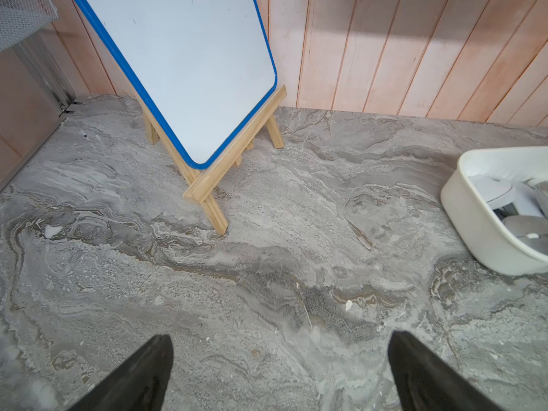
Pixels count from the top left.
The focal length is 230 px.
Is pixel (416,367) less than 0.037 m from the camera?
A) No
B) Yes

A)

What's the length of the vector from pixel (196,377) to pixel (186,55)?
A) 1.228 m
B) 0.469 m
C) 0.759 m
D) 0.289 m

D)

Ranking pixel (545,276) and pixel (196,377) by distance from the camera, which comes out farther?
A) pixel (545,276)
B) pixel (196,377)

A)

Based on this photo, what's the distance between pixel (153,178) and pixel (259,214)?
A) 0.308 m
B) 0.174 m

B)

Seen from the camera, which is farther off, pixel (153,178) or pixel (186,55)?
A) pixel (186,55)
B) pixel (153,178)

B)

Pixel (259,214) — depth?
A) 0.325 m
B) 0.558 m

A)

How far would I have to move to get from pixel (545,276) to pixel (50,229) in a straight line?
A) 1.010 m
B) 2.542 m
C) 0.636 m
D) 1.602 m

C)

